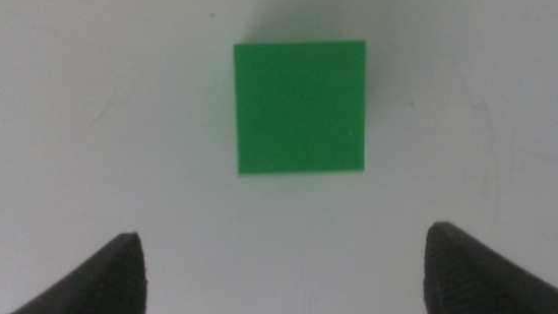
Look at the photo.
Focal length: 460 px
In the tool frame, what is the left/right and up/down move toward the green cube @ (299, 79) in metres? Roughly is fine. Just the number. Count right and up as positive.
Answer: 0.01, 0.03
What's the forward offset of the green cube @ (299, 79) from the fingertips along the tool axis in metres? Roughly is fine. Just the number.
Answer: 0.07
